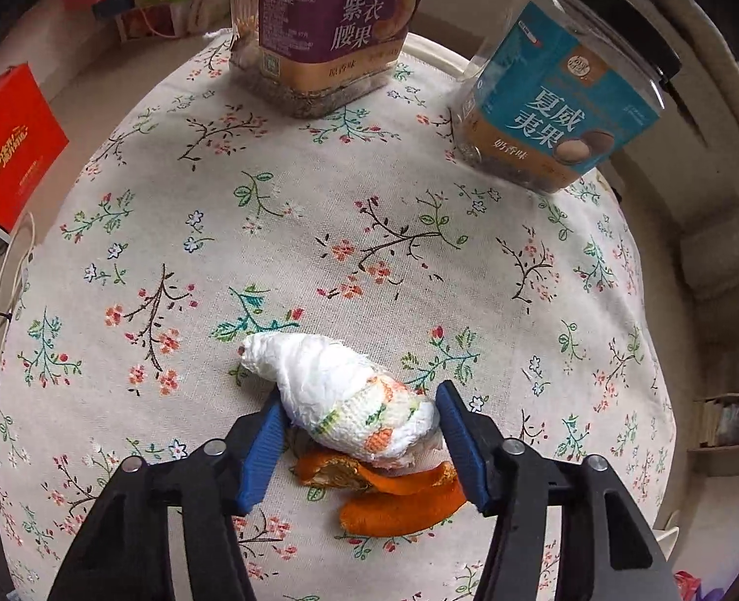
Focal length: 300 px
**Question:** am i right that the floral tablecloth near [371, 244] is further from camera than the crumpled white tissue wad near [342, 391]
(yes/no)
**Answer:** yes

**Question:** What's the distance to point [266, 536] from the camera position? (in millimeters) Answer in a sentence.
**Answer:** Relative to the camera, point [266, 536] sits at a depth of 98 mm.

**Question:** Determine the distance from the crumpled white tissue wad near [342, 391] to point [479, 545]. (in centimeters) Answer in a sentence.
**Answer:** The actual distance between the crumpled white tissue wad near [342, 391] and point [479, 545] is close to 12.9 cm.

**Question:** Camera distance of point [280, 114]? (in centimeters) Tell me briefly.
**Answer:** The distance from the camera to point [280, 114] is 15.3 cm.

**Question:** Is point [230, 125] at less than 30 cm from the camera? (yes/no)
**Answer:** yes

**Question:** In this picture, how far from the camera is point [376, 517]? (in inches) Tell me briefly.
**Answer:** The range from the camera to point [376, 517] is 3.9 in.

